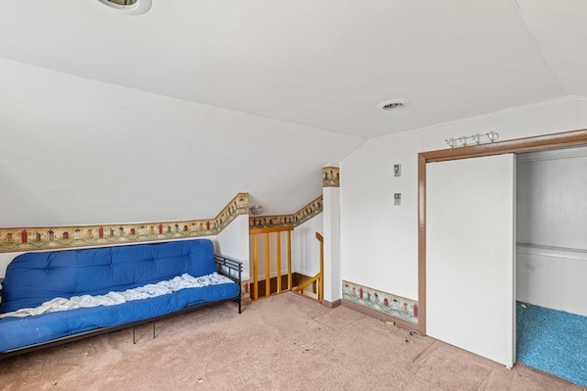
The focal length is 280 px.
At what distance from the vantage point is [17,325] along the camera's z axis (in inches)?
84.9

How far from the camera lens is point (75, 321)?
93.1 inches

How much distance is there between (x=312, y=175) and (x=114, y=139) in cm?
247

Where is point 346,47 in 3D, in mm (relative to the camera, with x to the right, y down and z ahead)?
(253, -711, 1367)

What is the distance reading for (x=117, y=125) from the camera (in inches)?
84.7

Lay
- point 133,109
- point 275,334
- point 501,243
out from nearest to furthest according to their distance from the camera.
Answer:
point 133,109 < point 501,243 < point 275,334

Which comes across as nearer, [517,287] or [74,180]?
[74,180]

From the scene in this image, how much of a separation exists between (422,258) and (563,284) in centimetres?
213

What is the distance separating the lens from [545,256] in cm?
365

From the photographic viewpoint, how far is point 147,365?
234 centimetres

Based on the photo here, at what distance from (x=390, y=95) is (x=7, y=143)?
279cm

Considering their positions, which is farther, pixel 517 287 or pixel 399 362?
pixel 517 287

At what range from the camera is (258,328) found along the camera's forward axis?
3020 mm

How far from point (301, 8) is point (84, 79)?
1.49 meters

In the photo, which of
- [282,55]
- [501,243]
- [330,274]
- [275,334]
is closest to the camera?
[282,55]

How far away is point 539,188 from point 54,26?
16.3 feet

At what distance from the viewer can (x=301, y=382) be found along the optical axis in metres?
2.14

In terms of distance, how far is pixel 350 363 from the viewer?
7.90 feet

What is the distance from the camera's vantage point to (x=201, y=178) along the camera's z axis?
10.5 ft

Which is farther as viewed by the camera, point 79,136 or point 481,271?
point 481,271

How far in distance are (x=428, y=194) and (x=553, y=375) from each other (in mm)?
1722

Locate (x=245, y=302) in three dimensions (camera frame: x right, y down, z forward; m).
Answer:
(-0.64, 1.42, 3.72)

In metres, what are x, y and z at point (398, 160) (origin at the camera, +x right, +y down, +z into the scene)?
(1.17, -0.39, 3.18)
